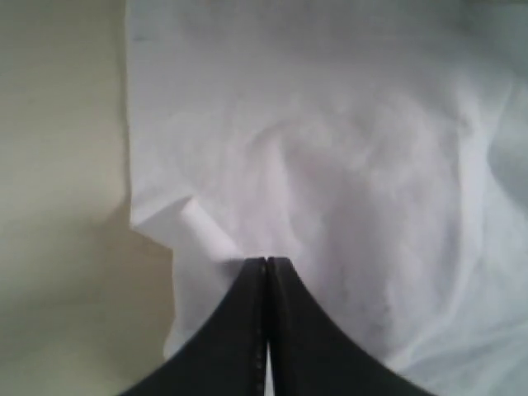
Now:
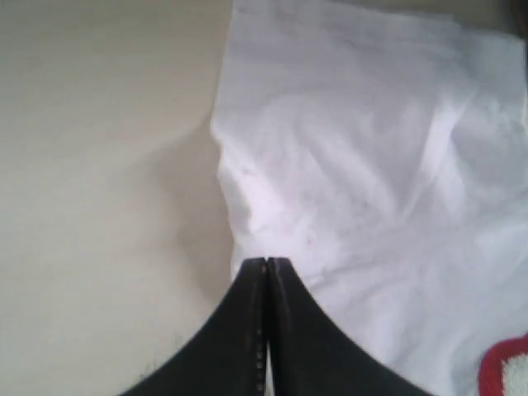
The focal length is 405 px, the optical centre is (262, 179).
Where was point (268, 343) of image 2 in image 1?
on the gripper
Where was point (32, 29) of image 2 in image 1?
out of view
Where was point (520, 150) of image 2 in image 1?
out of view
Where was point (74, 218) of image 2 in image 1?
out of view
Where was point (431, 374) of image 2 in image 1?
out of view
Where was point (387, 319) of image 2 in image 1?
out of view
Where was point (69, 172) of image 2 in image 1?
out of view
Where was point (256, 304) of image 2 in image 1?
on the gripper
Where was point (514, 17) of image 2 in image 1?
out of view
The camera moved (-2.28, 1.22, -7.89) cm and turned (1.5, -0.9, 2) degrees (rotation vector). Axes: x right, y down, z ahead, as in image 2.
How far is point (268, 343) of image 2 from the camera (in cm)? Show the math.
Match in image 1: it moves with the camera, so can't triangulate
Depth by eye ~ 10.1 cm
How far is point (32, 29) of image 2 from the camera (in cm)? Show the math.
Match in image 1: out of view, so can't triangulate
Depth by eye ~ 26.9 cm
